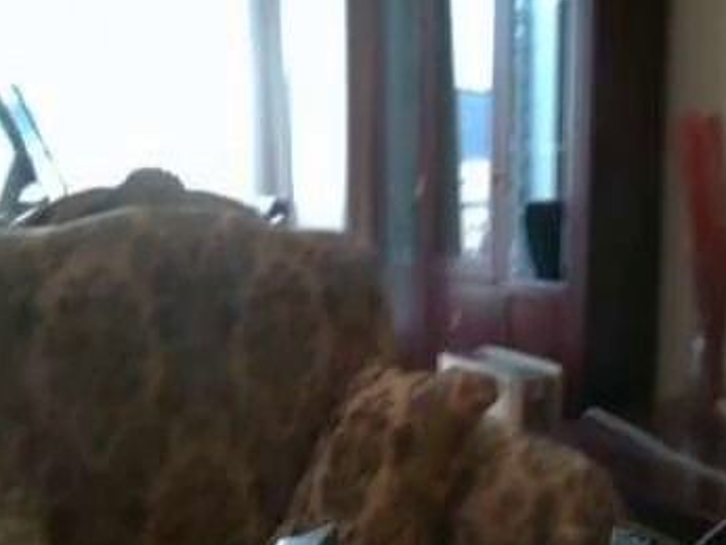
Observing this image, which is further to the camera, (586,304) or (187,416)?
(586,304)

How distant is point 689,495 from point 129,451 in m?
1.24

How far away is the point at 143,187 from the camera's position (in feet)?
5.10

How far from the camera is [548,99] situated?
2574 millimetres

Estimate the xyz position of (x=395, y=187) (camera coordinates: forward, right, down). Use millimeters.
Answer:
(3566, 179, -329)

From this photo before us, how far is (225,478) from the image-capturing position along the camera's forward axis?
1.45 metres

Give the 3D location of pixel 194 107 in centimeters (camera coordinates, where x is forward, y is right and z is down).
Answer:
(368.9, -85.9, -63.6)

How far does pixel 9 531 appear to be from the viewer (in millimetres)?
1171

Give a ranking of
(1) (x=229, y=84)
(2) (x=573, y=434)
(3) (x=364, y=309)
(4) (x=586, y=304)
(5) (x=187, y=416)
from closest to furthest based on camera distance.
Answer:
(5) (x=187, y=416)
(3) (x=364, y=309)
(2) (x=573, y=434)
(4) (x=586, y=304)
(1) (x=229, y=84)

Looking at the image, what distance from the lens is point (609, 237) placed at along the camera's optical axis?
2.39 m

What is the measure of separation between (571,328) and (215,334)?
1.40m

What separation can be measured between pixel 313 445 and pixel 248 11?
2.54 meters

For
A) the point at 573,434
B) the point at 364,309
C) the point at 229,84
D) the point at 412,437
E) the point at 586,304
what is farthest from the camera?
the point at 229,84

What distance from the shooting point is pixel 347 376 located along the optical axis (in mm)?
1596

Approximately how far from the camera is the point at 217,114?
3731mm

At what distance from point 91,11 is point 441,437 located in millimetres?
2917

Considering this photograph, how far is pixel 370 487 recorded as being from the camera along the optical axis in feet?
4.12

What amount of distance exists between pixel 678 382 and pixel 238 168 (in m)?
2.38

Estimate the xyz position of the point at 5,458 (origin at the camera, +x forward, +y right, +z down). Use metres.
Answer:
(1.289, -0.642, 0.254)

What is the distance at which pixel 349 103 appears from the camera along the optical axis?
382.8cm

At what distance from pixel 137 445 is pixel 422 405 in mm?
567

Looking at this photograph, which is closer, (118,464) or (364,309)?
(118,464)

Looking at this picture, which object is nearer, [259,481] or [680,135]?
[259,481]
